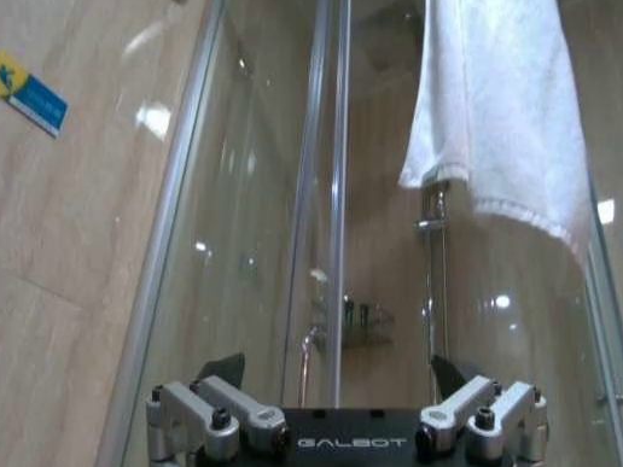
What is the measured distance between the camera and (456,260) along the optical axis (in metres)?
1.418

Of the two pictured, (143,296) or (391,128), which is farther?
(391,128)

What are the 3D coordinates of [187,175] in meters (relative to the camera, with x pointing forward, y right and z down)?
(0.952, -0.297, -0.104)

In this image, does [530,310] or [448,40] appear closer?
[448,40]

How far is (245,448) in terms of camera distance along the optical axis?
12.2 centimetres

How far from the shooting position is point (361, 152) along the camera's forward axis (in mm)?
1883

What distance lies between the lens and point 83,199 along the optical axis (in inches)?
30.42

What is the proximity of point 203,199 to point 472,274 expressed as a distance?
952 mm

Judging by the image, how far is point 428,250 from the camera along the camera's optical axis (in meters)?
1.497

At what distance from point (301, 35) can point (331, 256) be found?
49.5 cm

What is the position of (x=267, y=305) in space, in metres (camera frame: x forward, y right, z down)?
(0.663, -0.073, 0.092)

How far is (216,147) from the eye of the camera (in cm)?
96.5

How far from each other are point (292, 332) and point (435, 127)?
0.322 m

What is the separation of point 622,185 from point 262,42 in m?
1.139

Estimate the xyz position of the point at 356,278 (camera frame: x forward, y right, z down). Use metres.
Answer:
(1.633, 0.191, 0.140)

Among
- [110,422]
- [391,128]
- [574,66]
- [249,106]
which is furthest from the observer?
[391,128]

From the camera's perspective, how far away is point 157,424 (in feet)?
0.484

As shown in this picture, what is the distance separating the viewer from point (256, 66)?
1034 mm

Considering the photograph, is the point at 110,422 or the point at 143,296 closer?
the point at 110,422

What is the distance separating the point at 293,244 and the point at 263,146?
24.5cm

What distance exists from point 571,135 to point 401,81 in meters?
1.025

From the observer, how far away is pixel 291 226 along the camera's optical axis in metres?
0.691

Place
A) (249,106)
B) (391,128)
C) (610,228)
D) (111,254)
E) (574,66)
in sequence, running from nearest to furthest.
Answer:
(111,254)
(249,106)
(610,228)
(574,66)
(391,128)
